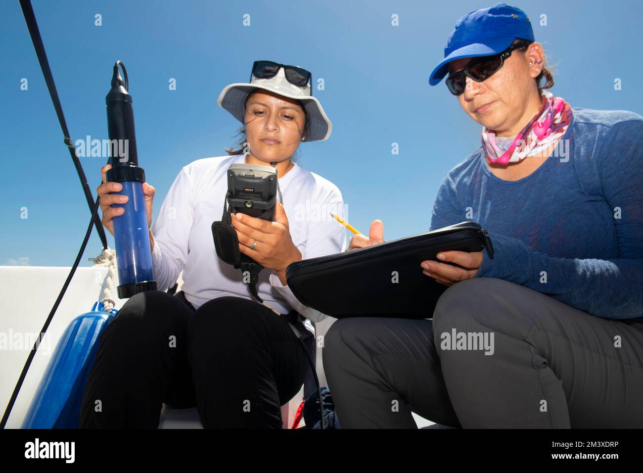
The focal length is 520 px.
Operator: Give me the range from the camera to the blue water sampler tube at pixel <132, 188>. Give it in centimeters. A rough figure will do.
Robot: around 117 cm
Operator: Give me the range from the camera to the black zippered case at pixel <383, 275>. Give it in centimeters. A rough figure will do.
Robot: around 95 cm
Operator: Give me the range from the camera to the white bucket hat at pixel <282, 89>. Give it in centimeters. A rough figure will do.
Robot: around 133 cm
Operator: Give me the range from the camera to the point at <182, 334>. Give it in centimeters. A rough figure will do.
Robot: around 107 cm
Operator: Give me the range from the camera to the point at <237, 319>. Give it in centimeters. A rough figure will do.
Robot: around 103 cm
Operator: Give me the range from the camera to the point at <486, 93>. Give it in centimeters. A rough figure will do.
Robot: around 117 cm
